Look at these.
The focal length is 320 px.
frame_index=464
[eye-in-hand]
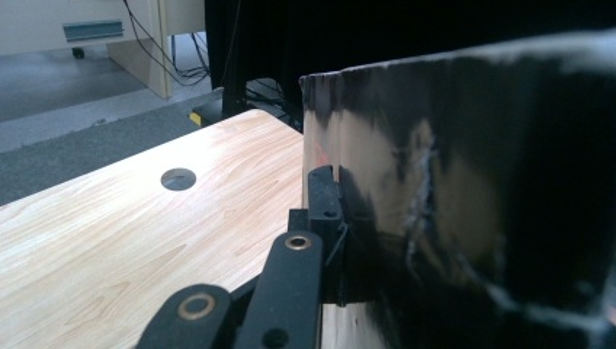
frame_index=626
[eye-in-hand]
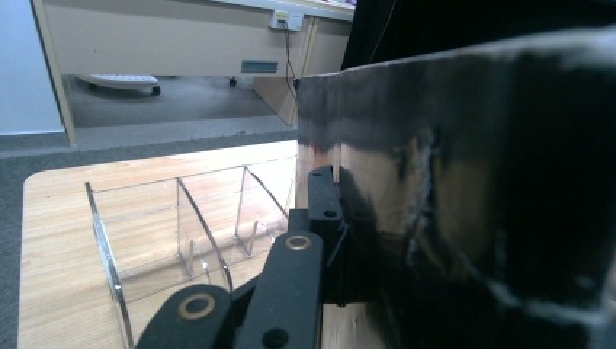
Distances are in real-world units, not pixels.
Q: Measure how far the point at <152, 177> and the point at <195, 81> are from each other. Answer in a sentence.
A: The point at <152, 177> and the point at <195, 81> are 195.7 centimetres apart.
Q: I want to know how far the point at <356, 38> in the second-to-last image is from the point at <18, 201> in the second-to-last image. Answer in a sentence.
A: The segment joining the point at <356, 38> in the second-to-last image and the point at <18, 201> in the second-to-last image has a length of 119.7 centimetres.
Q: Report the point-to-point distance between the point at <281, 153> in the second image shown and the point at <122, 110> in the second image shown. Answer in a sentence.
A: In the real scene, the point at <281, 153> in the second image shown and the point at <122, 110> in the second image shown are separated by 149.0 centimetres, point to point.
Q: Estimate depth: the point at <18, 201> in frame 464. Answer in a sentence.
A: The depth at the point at <18, 201> in frame 464 is 38.9 centimetres.
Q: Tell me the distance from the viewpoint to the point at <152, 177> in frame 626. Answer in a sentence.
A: The point at <152, 177> in frame 626 appears at a camera distance of 50.2 centimetres.
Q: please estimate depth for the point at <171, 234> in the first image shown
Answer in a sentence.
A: In camera coordinates, the point at <171, 234> in the first image shown has a depth of 39.9 centimetres.
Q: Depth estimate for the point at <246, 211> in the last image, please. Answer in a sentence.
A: The estimated depth of the point at <246, 211> in the last image from the camera is 42.2 centimetres.
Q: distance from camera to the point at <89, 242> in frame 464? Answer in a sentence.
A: The estimated depth of the point at <89, 242> in frame 464 from the camera is 36.8 centimetres.
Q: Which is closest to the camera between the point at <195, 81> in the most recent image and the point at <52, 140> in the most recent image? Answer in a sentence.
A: From the camera's viewpoint, the closer of the point at <195, 81> in the most recent image and the point at <52, 140> in the most recent image is the point at <52, 140> in the most recent image.
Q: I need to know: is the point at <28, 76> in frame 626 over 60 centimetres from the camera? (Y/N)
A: Y
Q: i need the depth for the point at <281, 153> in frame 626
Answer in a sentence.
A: The distance between the lens and the point at <281, 153> in frame 626 is 65.4 centimetres.
